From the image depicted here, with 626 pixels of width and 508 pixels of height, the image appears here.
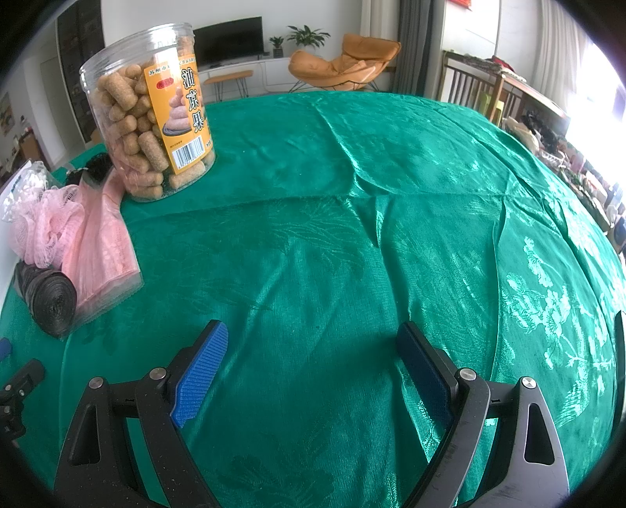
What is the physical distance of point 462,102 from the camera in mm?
1492

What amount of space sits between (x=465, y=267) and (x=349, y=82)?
5.748 ft

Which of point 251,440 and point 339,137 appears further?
point 339,137

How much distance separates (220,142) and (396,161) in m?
0.209

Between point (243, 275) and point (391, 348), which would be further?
point (243, 275)

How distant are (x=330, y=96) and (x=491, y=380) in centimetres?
47.3

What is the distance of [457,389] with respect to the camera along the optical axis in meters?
0.061

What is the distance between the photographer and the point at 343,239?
6.29 inches

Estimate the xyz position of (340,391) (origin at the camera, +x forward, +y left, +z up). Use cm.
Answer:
(10.2, -1.4, -6.3)

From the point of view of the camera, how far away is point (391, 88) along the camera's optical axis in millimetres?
2055

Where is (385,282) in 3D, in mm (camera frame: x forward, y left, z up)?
(139, -44, -14)

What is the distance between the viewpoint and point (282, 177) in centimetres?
20.5

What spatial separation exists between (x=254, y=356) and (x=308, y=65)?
1.997 metres

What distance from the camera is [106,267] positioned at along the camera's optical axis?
0.423ft

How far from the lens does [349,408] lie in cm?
9.7

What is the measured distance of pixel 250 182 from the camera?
0.663ft

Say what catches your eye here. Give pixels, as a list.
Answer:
- roll (47, 301)

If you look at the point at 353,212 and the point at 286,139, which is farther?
the point at 286,139
